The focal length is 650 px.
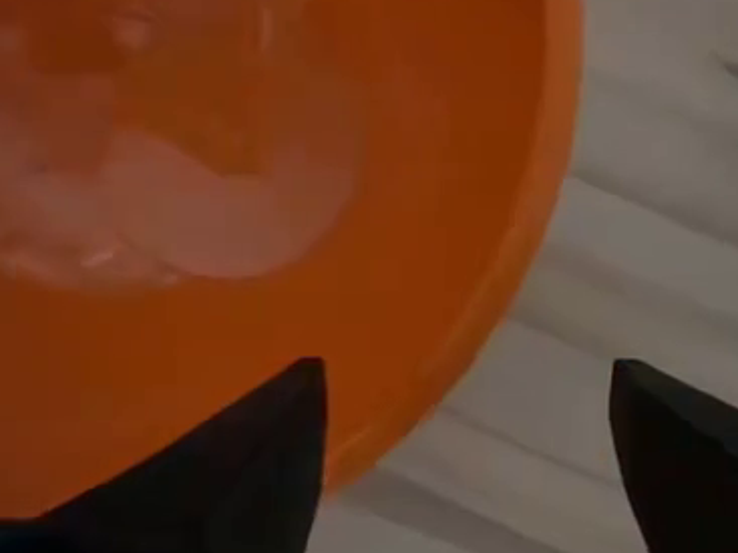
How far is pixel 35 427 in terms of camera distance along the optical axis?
7.32 inches

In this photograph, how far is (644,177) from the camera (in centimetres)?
20.5

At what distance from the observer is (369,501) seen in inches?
8.75

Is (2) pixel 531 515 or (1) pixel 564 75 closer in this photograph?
(1) pixel 564 75

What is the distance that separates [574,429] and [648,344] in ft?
0.119

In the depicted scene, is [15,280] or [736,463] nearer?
[736,463]

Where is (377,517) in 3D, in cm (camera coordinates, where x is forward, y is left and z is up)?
(22.2, -0.3, -8.2)

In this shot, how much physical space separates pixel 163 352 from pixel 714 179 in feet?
0.593

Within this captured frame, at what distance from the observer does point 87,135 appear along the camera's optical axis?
0.221 meters

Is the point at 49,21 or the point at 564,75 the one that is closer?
the point at 564,75

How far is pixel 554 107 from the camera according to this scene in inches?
5.07

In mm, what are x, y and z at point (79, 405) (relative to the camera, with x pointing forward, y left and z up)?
(192, 83, -37)

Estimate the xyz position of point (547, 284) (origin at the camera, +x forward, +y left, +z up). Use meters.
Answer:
(0.211, -0.059, -0.003)

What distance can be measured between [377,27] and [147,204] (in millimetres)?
94

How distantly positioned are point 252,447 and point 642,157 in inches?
6.91

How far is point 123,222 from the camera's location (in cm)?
22.0

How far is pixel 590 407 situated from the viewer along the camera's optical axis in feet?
0.680

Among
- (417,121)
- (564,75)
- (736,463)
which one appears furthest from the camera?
(417,121)

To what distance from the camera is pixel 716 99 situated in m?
0.200

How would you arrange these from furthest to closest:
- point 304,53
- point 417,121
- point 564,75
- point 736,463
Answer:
point 304,53
point 417,121
point 564,75
point 736,463

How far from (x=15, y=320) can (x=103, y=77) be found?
0.273 ft

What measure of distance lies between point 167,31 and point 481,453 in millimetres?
173

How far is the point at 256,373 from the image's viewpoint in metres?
0.193
